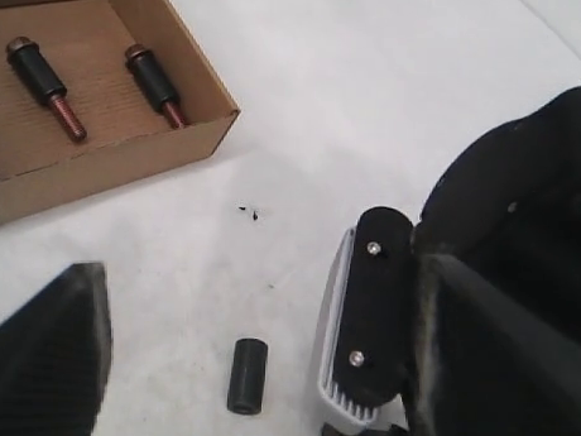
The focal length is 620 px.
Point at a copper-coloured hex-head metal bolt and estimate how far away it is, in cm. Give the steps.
Location: (25, 58)
Endpoints: (13, 39), (81, 141)
Apparent span = √((81 - 13)² + (141 - 39)²) = 123 px
Physical span ≈ 7.6 cm
Distance = focal length × physical span / apparent span = 620 × 7.6 / 123 = 38.3 cm
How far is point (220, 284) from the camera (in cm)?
35.5
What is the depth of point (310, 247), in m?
0.396
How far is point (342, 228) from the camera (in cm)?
41.6
